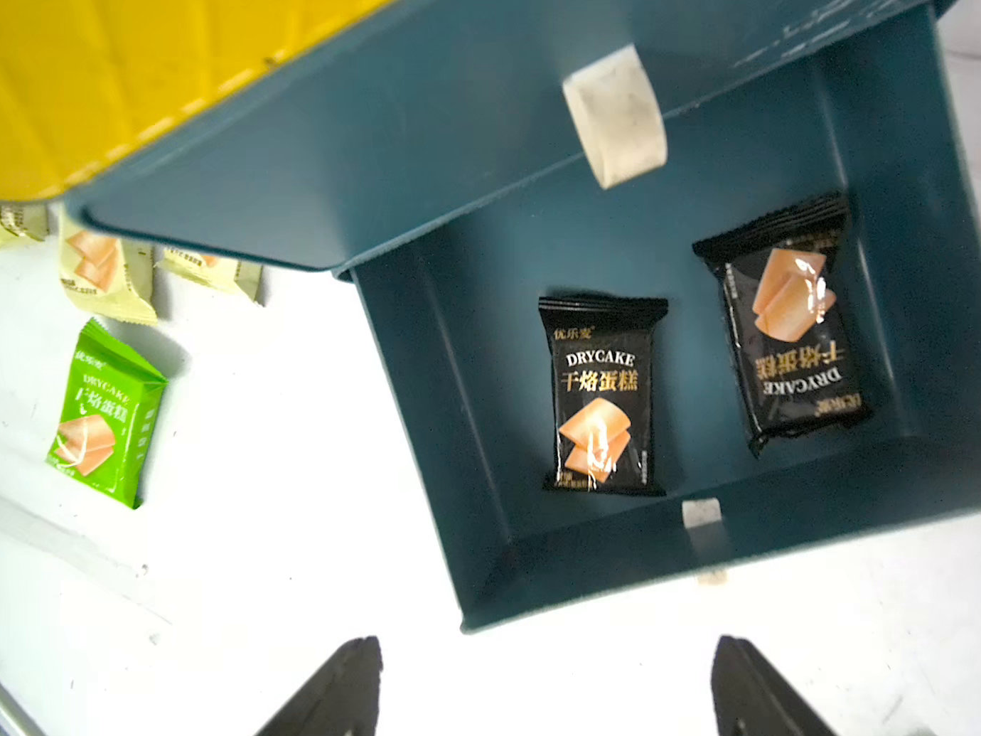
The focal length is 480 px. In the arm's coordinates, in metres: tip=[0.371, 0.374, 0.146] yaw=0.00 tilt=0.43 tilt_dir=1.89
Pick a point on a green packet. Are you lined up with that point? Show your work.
Green packet: pixel (116, 387)
Where the gripper would land: (593, 494)
Error right in the image ≈ -0.243 m
Error up in the image ≈ 0.042 m
Image right, in the arm's axes = (cos(yaw), sin(yaw)) = (cos(0.00), sin(0.00)) = (1.000, 0.000)
Image up, in the arm's axes = (-sin(yaw), cos(yaw)) = (0.000, 1.000)
Move = error right * image right + error up * image up = -0.243 * (1.000, 0.000) + 0.042 * (0.000, 1.000) = (-0.243, 0.042) m
New position = tip + move = (0.371, 0.374) + (-0.243, 0.042) = (0.128, 0.416) m
Distance to move = sqrt((-0.243)^2 + 0.042^2) = 0.247 m
Lined up (within 0.02 m)? 0.247 >= 0.02, so no
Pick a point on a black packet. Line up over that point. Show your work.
Black packet: pixel (599, 331)
Where the gripper would land: (593, 494)
Error right in the image ≈ 0.002 m
Error up in the image ≈ 0.069 m
Image right, in the arm's axes = (cos(yaw), sin(yaw)) = (cos(0.00), sin(0.00)) = (1.000, 0.000)
Image up, in the arm's axes = (-sin(yaw), cos(yaw)) = (0.000, 1.000)
Move = error right * image right + error up * image up = 0.002 * (1.000, 0.000) + 0.069 * (0.000, 1.000) = (0.002, 0.069) m
New position = tip + move = (0.371, 0.374) + (0.002, 0.069) = (0.373, 0.443) m
Distance to move = sqrt(0.002^2 + 0.069^2) = 0.069 m
Lined up before the move (within 0.02 m)? 0.069 >= 0.02, so no
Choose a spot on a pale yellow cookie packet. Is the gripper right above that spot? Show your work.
Pale yellow cookie packet: pixel (229, 275)
Where the gripper would land: (593, 494)
Error right in the image ≈ -0.173 m
Error up in the image ≈ 0.093 m
Image right, in the arm's axes = (cos(yaw), sin(yaw)) = (cos(0.00), sin(0.00)) = (1.000, 0.000)
Image up, in the arm's axes = (-sin(yaw), cos(yaw)) = (0.000, 1.000)
Move = error right * image right + error up * image up = -0.173 * (1.000, 0.000) + 0.093 * (0.000, 1.000) = (-0.173, 0.093) m
New position = tip + move = (0.371, 0.374) + (-0.173, 0.093) = (0.198, 0.467) m
Distance to move = sqrt((-0.173)^2 + 0.093^2) = 0.196 m
Lined up (within 0.02 m)? 0.196 >= 0.02, so no
